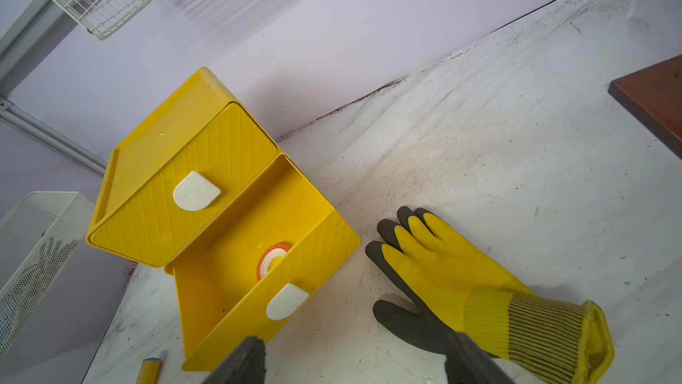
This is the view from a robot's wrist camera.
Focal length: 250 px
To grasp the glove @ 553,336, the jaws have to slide right.
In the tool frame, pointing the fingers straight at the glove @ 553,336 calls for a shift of 5.9 inches to the right and 3.1 inches down.
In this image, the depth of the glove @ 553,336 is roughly 7.4 inches.
